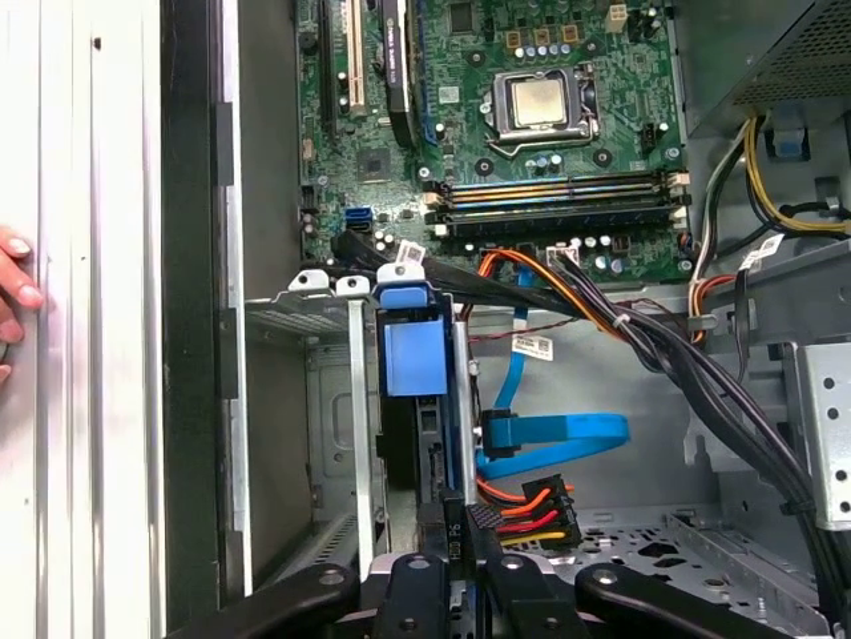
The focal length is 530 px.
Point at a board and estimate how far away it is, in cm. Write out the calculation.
Location: (353, 167)
Endpoints: (301, 134), (678, 134)
Size in the image = 678 − 301 = 377 px
Physical size ≈ 24.6 cm
Depth = focal length × physical size ÷ size in the image = 530 × 24.6 ÷ 377 = 34.6 cm
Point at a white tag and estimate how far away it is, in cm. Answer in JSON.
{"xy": [536, 346], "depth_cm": 28.9}
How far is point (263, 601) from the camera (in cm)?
9.4
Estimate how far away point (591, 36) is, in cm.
34.4
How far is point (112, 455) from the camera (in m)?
0.359
